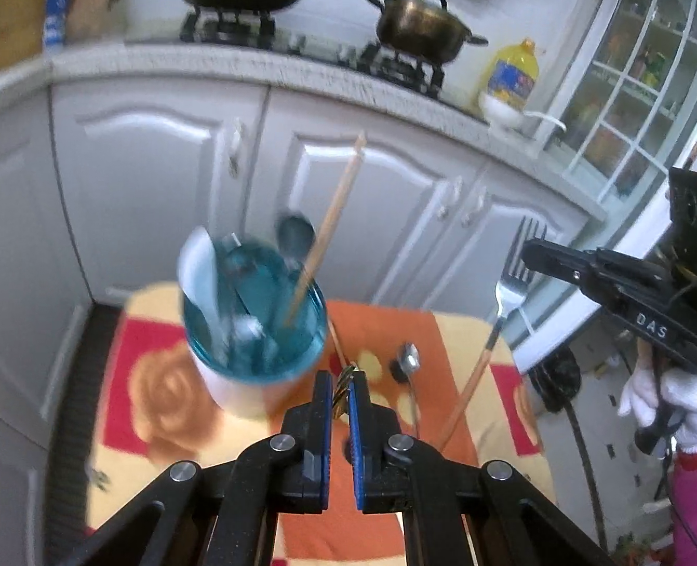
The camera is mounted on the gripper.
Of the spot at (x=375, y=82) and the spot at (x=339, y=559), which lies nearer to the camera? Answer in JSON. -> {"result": "spot at (x=339, y=559)"}
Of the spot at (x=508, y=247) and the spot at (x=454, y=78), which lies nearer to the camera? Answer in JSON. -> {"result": "spot at (x=508, y=247)"}
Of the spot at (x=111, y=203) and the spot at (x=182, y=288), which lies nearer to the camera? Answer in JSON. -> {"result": "spot at (x=182, y=288)"}
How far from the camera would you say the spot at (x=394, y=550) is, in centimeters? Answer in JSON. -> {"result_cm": 23.7}
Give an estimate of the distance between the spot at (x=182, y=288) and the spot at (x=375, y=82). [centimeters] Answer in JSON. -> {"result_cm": 44.5}
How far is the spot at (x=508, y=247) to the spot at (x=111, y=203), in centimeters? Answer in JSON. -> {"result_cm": 97.6}
